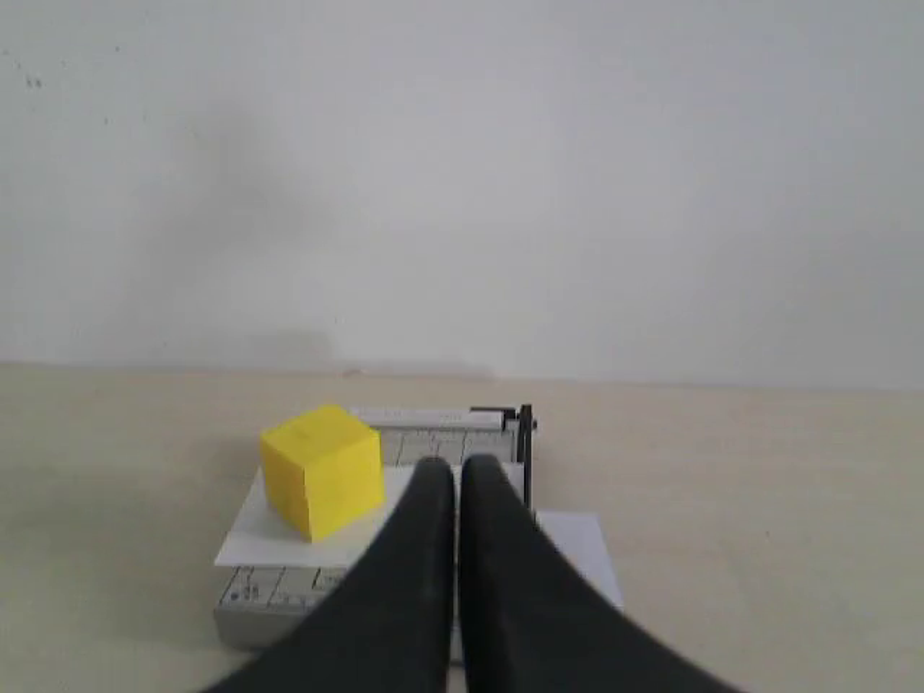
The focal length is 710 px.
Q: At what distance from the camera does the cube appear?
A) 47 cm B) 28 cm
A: A
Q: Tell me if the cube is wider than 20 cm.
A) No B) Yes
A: A
